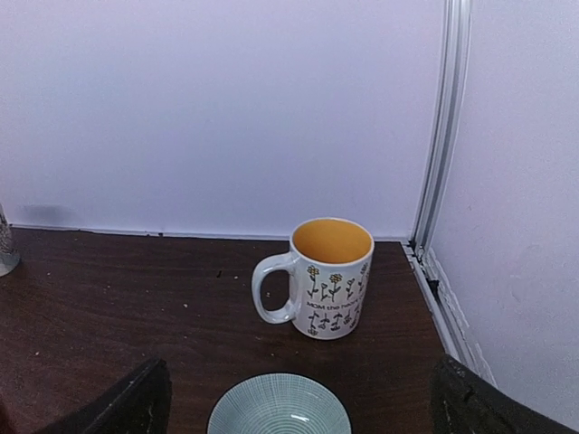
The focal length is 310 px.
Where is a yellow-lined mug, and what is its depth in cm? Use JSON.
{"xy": [327, 296], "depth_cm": 29.3}
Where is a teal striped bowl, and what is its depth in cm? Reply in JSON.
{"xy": [270, 402], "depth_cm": 23.4}
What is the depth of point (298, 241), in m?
0.328
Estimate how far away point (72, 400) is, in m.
0.231
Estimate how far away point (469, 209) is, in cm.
39.6
